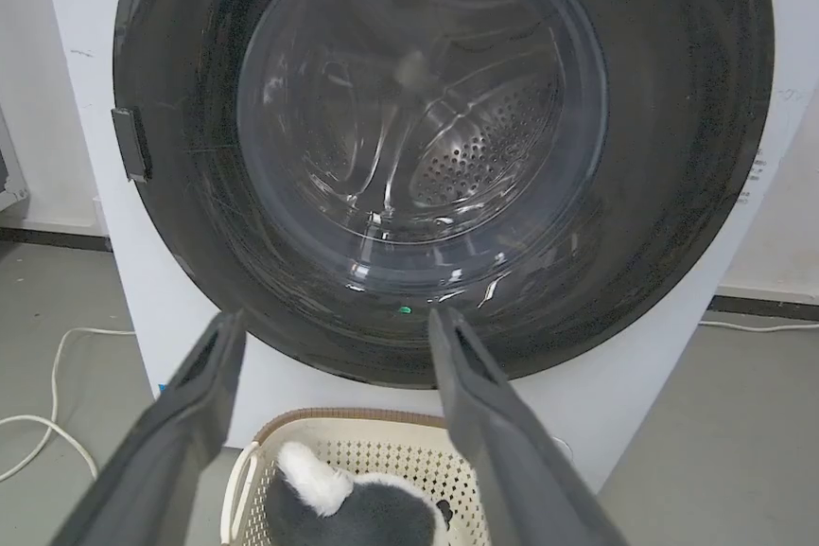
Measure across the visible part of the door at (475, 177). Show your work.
Physical size ≈ 47.4 cm
Edges: (146, 177), (745, 177)
Size in the image = 745 − 146 = 599 px
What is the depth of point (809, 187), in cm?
83.7
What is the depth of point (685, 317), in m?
0.435
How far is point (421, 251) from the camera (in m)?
0.470
